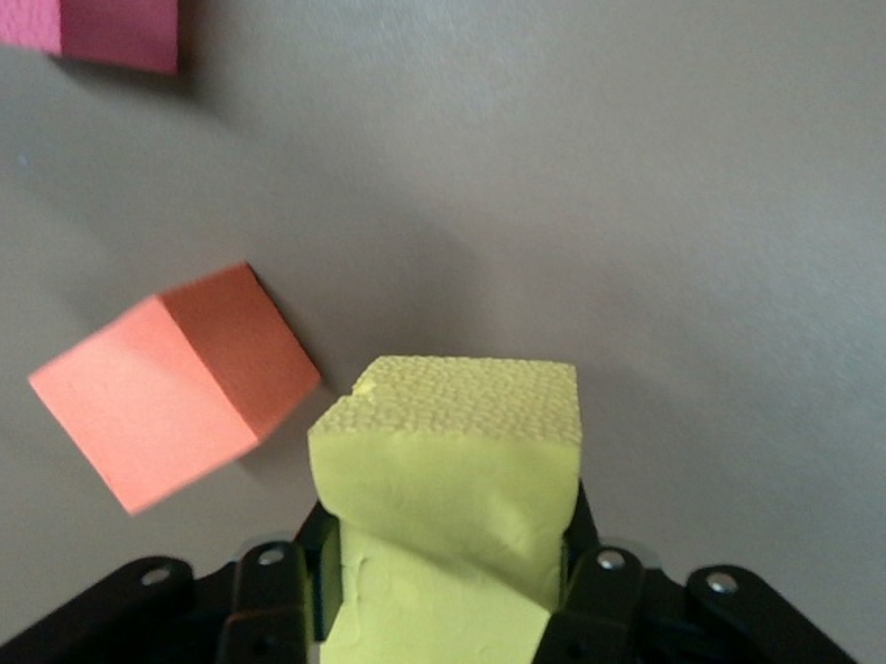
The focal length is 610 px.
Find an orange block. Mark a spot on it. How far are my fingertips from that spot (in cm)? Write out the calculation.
Where the fingertips would meet: pixel (456, 525), depth: about 16.4 cm
Orange block: pixel (189, 379), depth: about 20.2 cm
Ahead = object depth - fingertip depth = 20.2 - 16.4 = 3.8 cm
Right of the fingertips: about -9.2 cm
Down from the fingertips: about -3.4 cm
Straight-line distance = sqrt(ahead^2 + right^2 + down^2) = sqrt(3.8^2 + (-9.2)^2 + (-3.4)^2) = 10.5 cm
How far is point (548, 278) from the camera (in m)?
0.241
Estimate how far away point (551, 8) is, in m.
0.216
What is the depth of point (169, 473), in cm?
21.1
